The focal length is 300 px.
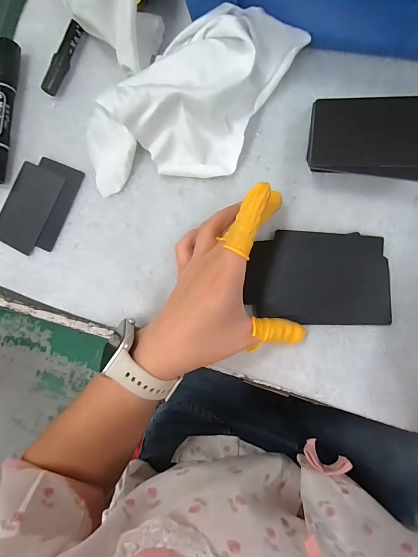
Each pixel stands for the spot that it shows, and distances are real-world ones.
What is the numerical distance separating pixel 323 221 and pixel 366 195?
40 millimetres

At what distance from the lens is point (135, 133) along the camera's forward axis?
262 mm

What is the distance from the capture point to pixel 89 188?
29.1 cm

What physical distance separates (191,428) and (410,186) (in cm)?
35.4

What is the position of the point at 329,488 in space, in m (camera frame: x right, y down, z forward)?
(0.096, 0.168, 0.238)

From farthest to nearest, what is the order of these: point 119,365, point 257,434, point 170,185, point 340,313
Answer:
point 257,434, point 170,185, point 340,313, point 119,365

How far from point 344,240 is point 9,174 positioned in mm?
329

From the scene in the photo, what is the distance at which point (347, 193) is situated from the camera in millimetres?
251

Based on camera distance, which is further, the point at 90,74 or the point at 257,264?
the point at 90,74

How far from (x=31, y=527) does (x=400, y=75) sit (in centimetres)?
41.7

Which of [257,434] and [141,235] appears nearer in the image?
[141,235]

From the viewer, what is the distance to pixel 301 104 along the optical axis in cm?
26.4

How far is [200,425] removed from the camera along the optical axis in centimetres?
38.2

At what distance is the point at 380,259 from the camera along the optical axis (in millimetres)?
240

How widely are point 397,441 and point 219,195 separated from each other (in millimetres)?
357

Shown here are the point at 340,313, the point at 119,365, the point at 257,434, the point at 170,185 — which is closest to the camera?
the point at 119,365

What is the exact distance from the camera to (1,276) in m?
0.30

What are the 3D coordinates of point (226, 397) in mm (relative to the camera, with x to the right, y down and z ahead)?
(24, 158, 397)

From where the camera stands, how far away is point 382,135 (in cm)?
22.9

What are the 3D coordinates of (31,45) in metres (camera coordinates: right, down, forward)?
(-0.186, -0.243, 0.315)

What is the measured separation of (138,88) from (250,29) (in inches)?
4.00

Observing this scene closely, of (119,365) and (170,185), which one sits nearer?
(119,365)

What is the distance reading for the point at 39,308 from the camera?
0.30 metres
